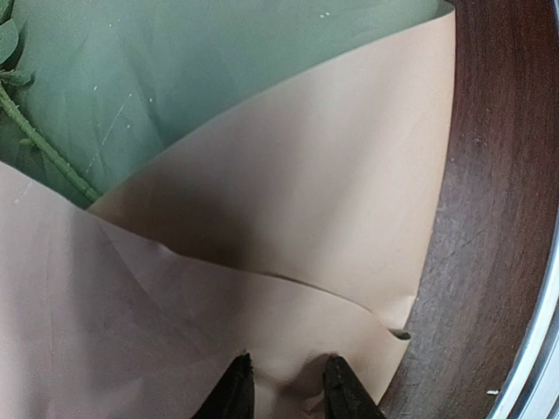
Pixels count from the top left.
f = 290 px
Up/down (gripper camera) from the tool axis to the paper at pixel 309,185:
Up
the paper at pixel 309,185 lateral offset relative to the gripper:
0.6 centimeters right
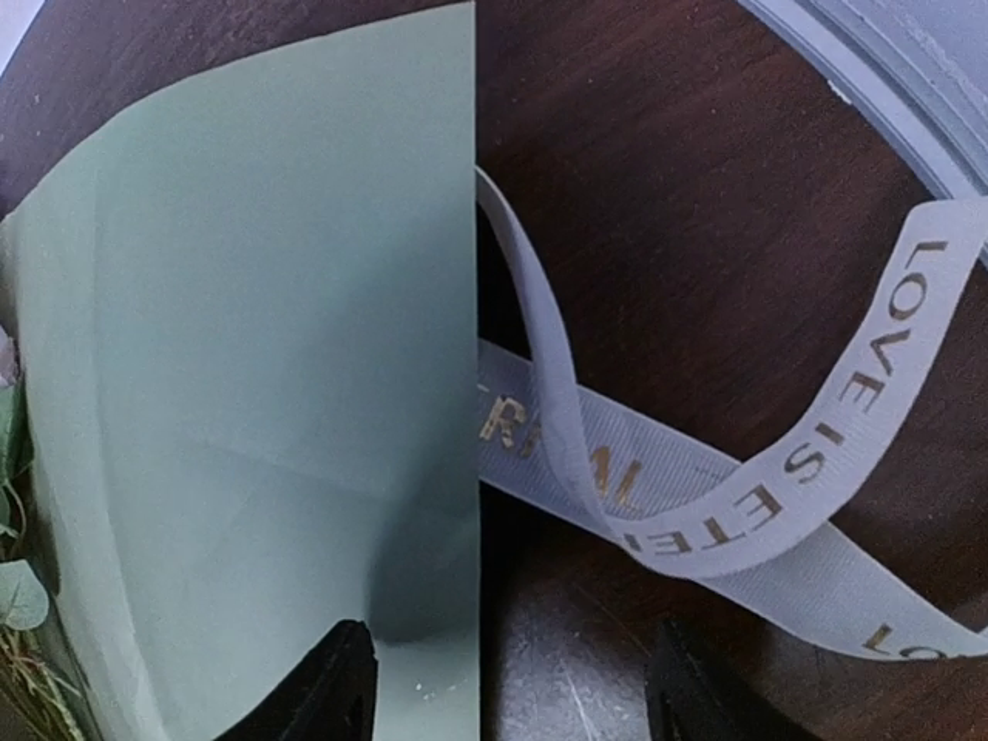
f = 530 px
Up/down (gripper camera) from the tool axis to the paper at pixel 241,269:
Up
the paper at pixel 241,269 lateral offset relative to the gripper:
6.5 centimeters left
